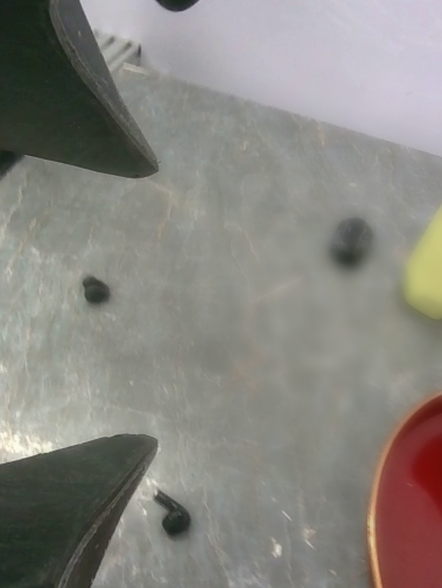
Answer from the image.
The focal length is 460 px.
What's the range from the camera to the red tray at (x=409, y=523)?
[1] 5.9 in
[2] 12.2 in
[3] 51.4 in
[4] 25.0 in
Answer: [2]
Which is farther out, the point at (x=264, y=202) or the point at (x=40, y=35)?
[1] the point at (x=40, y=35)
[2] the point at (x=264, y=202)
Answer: [2]
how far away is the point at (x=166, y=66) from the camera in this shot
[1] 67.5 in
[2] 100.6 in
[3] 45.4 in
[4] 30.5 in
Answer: [4]
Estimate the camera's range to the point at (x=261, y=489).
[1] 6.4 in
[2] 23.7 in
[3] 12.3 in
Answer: [3]
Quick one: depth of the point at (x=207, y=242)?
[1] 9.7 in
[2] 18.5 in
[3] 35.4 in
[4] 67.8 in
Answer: [2]
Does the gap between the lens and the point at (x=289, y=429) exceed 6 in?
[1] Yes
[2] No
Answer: [1]
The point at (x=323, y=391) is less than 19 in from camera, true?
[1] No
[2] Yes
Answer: [2]
